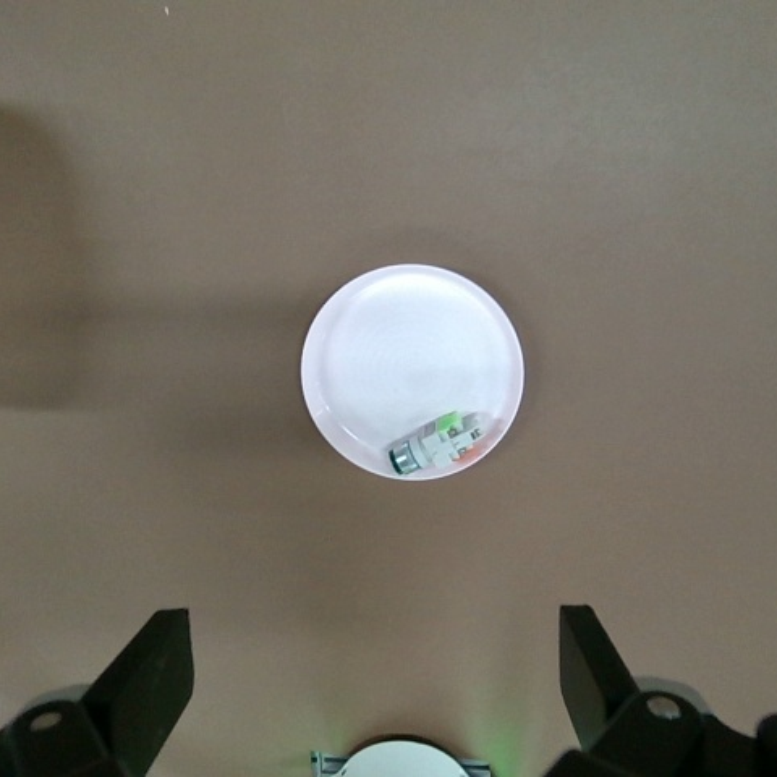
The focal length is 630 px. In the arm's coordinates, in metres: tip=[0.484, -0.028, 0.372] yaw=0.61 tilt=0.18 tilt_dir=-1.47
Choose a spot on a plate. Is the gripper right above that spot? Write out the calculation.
Plate: pixel (410, 348)
Going straight down, the gripper lands at: (437, 342)
Offset right in the picture ≈ -0.023 m
Offset up in the picture ≈ -0.006 m
Picture right, in the arm's axes = (cos(yaw), sin(yaw)) = (cos(0.61), sin(0.61)) = (0.820, 0.573)
Picture up, in the arm's axes = (-sin(yaw), cos(yaw)) = (-0.573, 0.820)
Move = offset right × picture right + offset up × picture up = -0.023 × (0.820, 0.573) + (-0.006) × (-0.573, 0.820) = (-0.015, -0.018) m
New position = tip + move = (0.484, -0.028) + (-0.015, -0.018) = (0.469, -0.046) m
Distance to move = √((-0.015)² + (-0.018)²) = 0.023 m
Lined up (within 0.02 m)? 0.023 ≥ 0.02, so no
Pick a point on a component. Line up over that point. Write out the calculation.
Component: pixel (434, 445)
Going straight down, the gripper lands at: (437, 342)
Offset right in the picture ≈ -0.002 m
Offset up in the picture ≈ -0.083 m
Picture right, in the arm's axes = (cos(yaw), sin(yaw)) = (cos(0.61), sin(0.61)) = (0.820, 0.573)
Picture up, in the arm's axes = (-sin(yaw), cos(yaw)) = (-0.573, 0.820)
Move = offset right × picture right + offset up × picture up = -0.002 × (0.820, 0.573) + (-0.083) × (-0.573, 0.820) = (0.046, -0.069) m
New position = tip + move = (0.484, -0.028) + (0.046, -0.069) = (0.530, -0.097) m
Distance to move = √(0.046² + (-0.069)²) = 0.083 m
Lined up already (within 0.02 m)? 0.083 ≥ 0.02, so no
